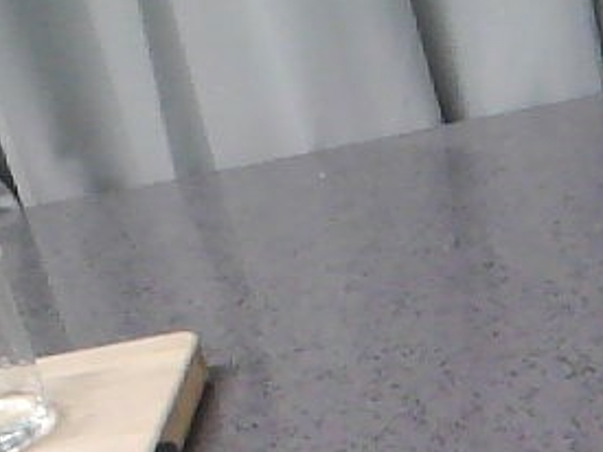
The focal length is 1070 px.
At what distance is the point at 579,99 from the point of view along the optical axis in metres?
0.692

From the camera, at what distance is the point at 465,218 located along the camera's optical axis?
522mm

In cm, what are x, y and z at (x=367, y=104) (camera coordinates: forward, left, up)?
(70.9, -4.3, 7.9)

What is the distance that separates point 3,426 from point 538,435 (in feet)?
0.551

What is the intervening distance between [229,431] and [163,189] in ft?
1.205

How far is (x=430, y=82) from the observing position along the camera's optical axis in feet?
2.333

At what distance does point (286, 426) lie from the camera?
1.177 feet

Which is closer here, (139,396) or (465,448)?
(465,448)

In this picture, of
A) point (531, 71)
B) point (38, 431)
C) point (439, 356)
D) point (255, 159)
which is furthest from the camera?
point (255, 159)

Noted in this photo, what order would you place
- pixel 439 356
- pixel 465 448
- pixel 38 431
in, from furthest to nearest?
pixel 439 356
pixel 38 431
pixel 465 448

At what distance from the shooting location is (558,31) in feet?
2.244

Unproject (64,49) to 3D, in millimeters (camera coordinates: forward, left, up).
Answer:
(731, 153, 114)

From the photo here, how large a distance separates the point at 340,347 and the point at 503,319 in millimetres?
63

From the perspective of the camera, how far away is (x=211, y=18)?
72.2cm

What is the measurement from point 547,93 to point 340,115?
0.445 ft

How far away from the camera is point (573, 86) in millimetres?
695

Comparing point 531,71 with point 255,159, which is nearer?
point 531,71

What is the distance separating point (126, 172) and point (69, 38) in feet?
0.309

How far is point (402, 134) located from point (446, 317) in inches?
12.40

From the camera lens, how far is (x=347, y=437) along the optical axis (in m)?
0.340

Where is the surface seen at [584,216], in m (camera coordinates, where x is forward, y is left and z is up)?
(0.483, -0.129, 0.005)

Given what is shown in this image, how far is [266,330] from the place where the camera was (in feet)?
1.457
